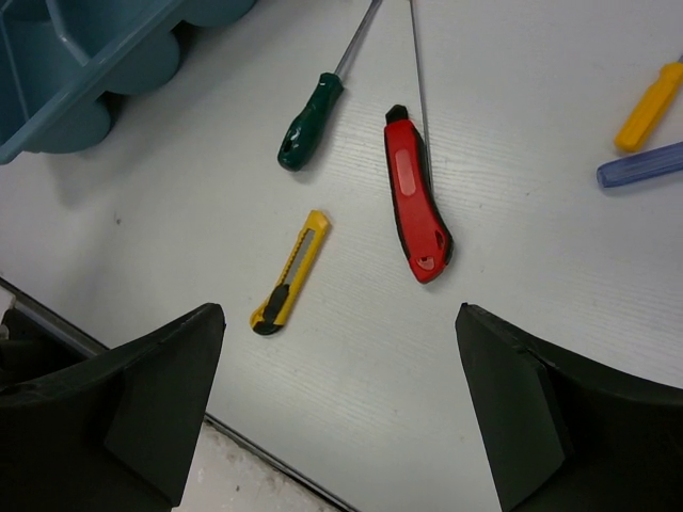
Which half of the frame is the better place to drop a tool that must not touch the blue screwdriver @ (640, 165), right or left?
Left.

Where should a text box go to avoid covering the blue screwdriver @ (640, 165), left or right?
Left.

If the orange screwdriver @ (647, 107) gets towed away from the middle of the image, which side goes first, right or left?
Right.

